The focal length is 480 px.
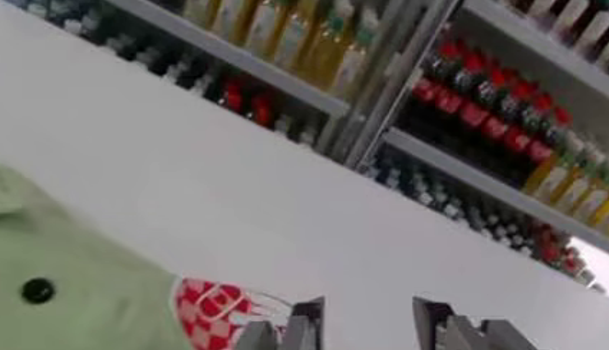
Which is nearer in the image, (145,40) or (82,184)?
(82,184)

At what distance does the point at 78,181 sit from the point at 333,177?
303 millimetres

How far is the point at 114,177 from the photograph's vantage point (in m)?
0.405

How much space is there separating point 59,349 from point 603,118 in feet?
5.454

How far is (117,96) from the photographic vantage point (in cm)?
51.4

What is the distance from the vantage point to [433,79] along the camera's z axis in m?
1.112

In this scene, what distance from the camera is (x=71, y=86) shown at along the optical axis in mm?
492

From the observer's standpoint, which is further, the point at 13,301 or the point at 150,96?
the point at 150,96

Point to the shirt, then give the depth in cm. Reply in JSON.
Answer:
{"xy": [15, 340], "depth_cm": 24.8}

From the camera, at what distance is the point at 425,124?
46.17 inches

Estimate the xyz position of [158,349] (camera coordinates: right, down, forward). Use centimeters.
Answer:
(-8.2, 9.9, 27.1)

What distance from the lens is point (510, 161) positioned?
1.199m

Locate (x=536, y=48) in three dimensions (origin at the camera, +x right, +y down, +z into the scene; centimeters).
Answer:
(55.0, -30.1, 109.0)

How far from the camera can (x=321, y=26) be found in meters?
1.090

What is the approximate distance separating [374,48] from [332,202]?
25.96 inches

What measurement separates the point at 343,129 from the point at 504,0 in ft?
1.549

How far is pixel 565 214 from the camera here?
124.6cm

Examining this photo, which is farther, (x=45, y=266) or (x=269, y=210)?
(x=269, y=210)
